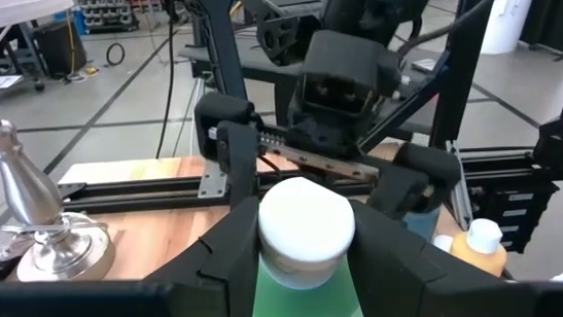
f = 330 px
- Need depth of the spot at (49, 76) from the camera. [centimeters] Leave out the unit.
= 379
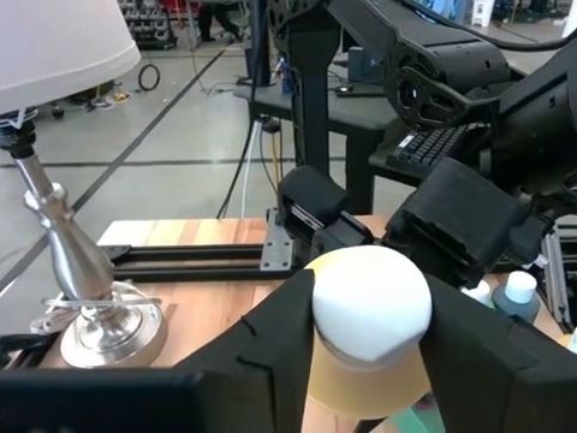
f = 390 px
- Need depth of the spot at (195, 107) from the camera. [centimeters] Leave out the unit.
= 391
